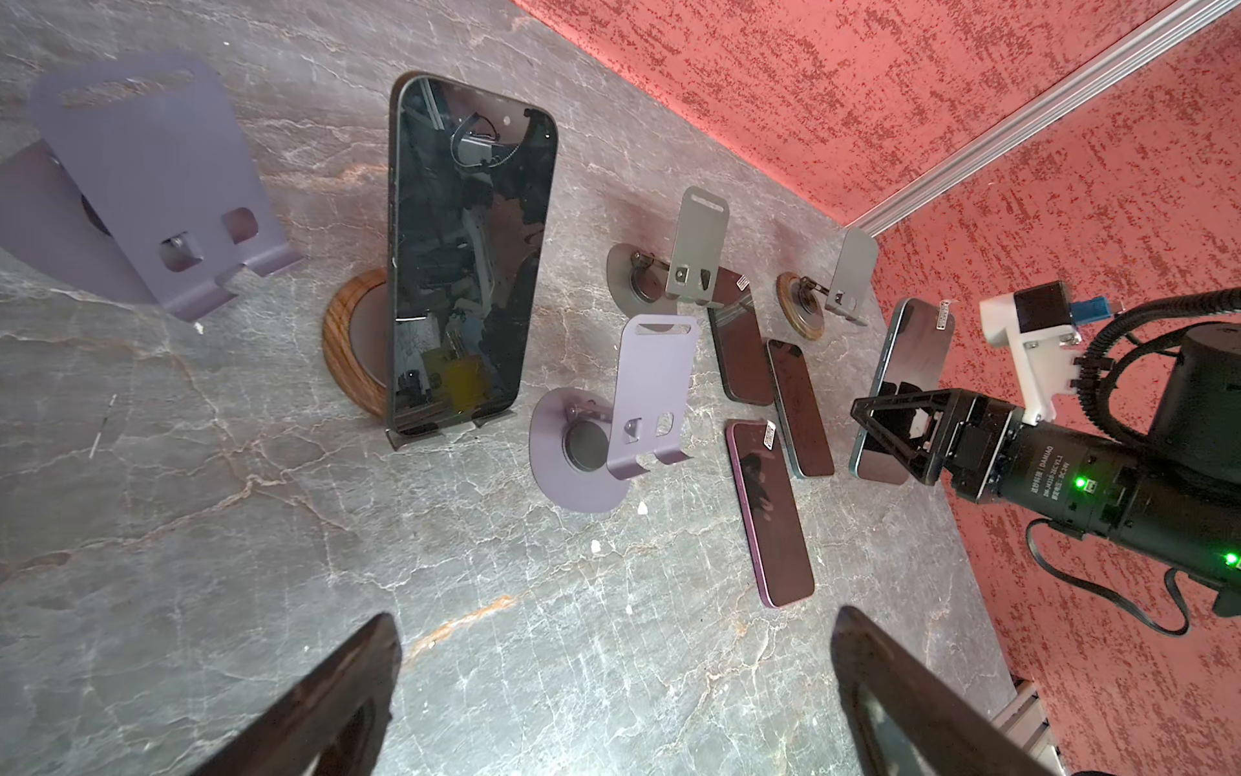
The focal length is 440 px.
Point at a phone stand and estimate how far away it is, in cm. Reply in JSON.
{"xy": [592, 434], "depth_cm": 30.6}
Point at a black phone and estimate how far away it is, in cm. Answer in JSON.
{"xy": [472, 143], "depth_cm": 17.3}
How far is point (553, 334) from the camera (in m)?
0.325
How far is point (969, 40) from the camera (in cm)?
56.2
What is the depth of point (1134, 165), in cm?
58.9
